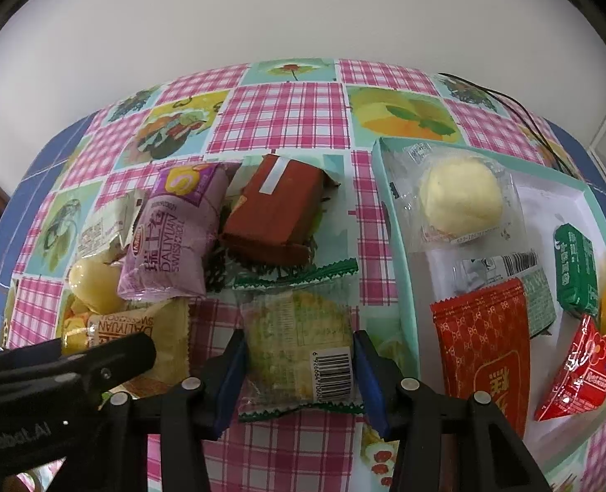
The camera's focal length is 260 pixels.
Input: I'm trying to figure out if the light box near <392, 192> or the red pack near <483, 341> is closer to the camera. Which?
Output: red pack
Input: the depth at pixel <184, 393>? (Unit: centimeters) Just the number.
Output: 6
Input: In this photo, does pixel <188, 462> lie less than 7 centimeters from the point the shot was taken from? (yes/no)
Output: Yes.
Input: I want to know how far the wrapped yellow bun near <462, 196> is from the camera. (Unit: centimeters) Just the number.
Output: 12
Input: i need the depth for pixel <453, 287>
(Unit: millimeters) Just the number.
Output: 131
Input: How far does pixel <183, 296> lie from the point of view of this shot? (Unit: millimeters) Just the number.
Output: 119
